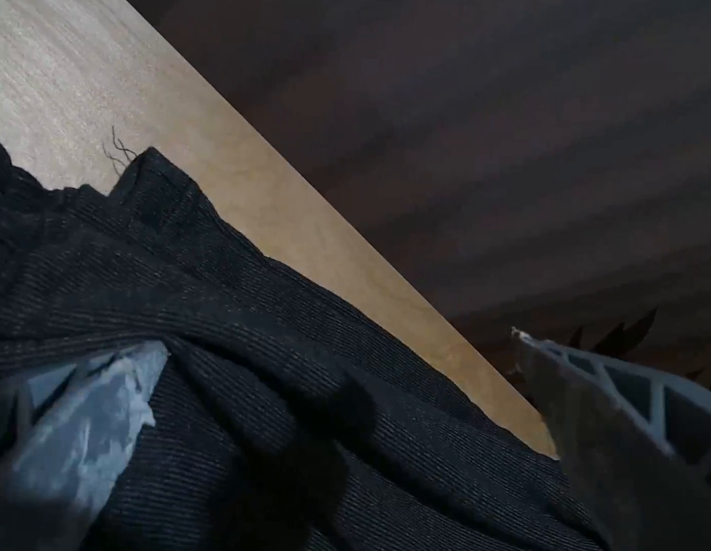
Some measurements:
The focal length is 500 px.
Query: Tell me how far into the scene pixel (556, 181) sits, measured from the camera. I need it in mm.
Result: 866 millimetres
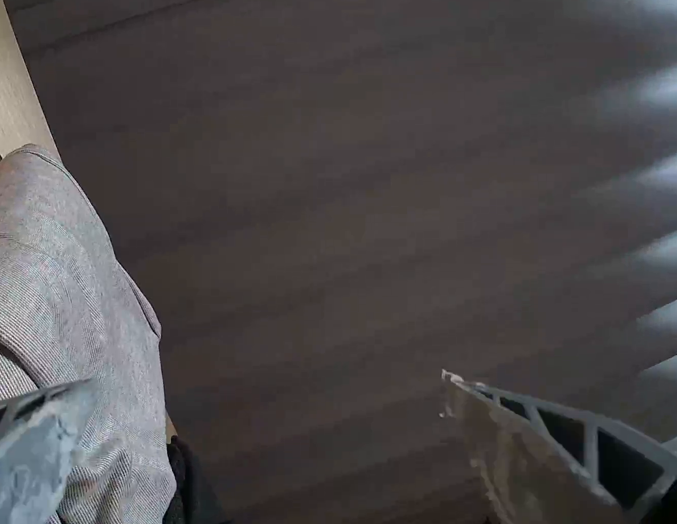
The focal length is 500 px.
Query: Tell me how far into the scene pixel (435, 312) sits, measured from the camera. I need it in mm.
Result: 1262 millimetres
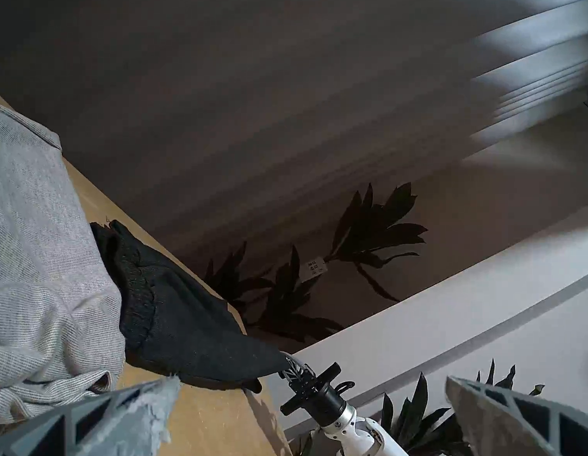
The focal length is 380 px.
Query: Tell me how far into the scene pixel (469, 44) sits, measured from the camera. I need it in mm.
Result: 1345 millimetres
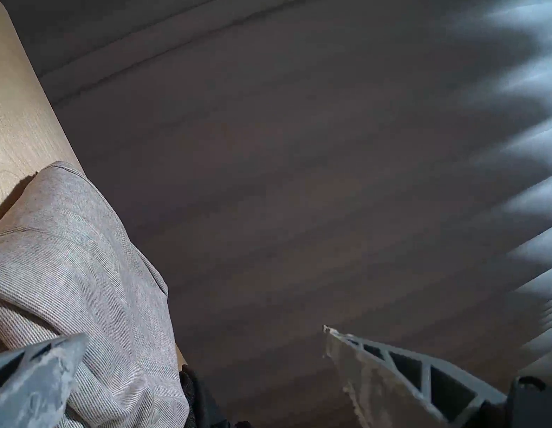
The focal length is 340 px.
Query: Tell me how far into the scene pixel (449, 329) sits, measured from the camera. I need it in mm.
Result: 1414 millimetres
